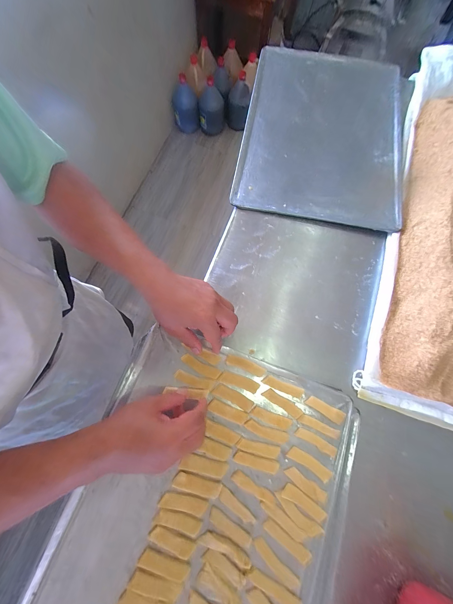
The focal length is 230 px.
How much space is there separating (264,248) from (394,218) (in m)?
0.263

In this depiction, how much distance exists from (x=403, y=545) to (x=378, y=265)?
1.415ft

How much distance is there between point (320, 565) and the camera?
28.9 centimetres

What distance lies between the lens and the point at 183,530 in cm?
29.8

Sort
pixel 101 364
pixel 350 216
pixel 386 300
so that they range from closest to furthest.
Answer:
1. pixel 386 300
2. pixel 350 216
3. pixel 101 364

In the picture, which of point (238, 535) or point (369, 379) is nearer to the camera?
point (238, 535)

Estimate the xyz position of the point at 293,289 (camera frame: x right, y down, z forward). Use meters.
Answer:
(0.121, -0.023, 0.418)

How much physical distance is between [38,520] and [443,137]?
77.97 inches

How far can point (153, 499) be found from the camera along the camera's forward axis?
30.4 centimetres

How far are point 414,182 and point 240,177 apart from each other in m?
0.357

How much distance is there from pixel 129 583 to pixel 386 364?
45.9 centimetres

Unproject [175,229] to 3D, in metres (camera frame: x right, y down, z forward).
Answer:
(-0.329, -0.468, 1.474)

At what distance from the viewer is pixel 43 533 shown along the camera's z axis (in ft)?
3.475

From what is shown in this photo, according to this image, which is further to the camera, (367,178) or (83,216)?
(367,178)

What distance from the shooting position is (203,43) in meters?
1.683

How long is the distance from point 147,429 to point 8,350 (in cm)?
15.3

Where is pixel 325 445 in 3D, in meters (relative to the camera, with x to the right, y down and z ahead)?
(0.139, 0.201, 0.322)

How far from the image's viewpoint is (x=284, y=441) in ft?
1.055

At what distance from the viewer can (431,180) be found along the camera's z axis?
0.449m

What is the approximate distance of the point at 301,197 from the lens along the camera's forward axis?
18.23 inches

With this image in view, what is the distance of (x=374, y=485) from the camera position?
0.343 metres

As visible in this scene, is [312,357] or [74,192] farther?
[312,357]

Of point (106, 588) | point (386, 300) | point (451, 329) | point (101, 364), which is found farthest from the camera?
point (101, 364)
